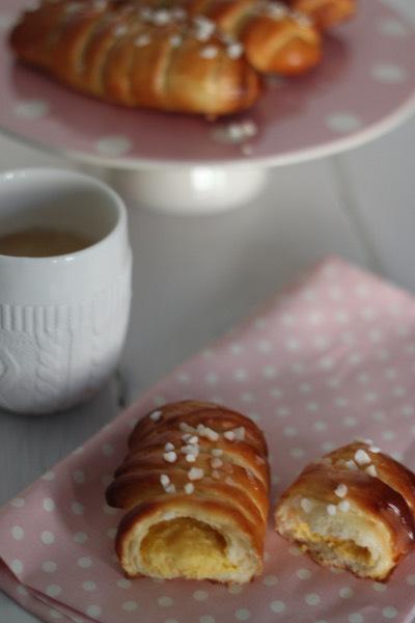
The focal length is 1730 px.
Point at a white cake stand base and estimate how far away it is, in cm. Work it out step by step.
Location: (186, 188)
Edge pixels: (82, 169), (260, 188)
Apparent size = sqrt((260 - 82)^2 + (188 - 169)^2) = 179 px
Actual size ≈ 10.7 cm
Distance from the camera = focal length * actual size / apparent size = 1730 * 10.7 / 179 = 103.4 cm
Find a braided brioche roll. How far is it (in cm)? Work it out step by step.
Location: (192, 494)
Edge pixels: (186, 577), (200, 403)
Apparent size = sqrt((200 - 186)^2 + (577 - 403)^2) = 175 px
Actual size ≈ 7.6 cm
Distance from the camera = focal length * actual size / apparent size = 1730 * 7.6 / 175 = 75.1 cm
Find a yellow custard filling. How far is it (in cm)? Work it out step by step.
Location: (185, 549)
Edge pixels: (141, 544), (225, 554)
Apparent size = sqrt((225 - 141)^2 + (554 - 544)^2) = 85 px
Actual size ≈ 3.7 cm
Distance from the camera = focal length * actual size / apparent size = 1730 * 3.7 / 85 = 75.3 cm
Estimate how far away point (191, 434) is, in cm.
77.2
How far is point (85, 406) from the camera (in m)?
0.867
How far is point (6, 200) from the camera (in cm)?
83.5
